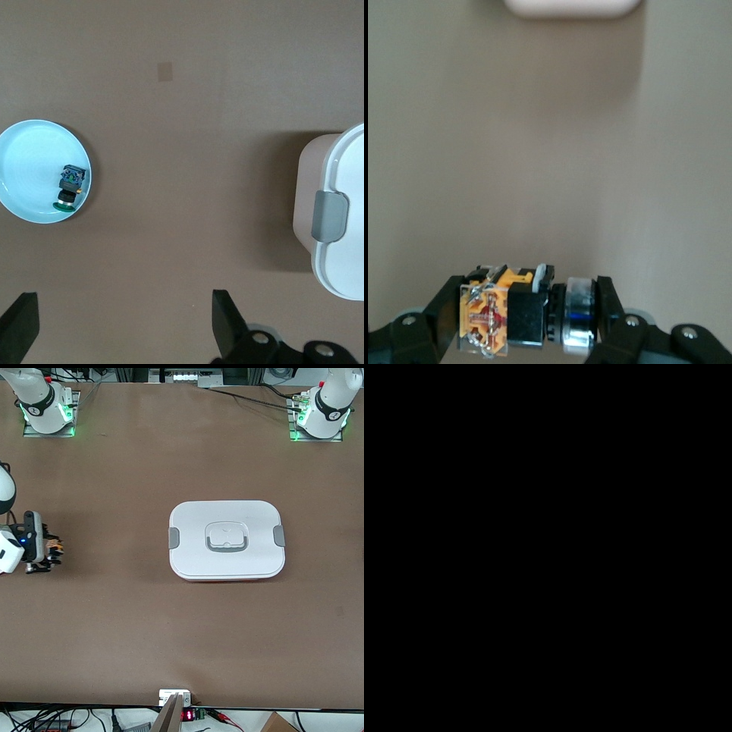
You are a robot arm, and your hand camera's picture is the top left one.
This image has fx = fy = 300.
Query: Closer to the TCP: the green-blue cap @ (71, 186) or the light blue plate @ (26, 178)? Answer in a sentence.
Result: The green-blue cap is nearest.
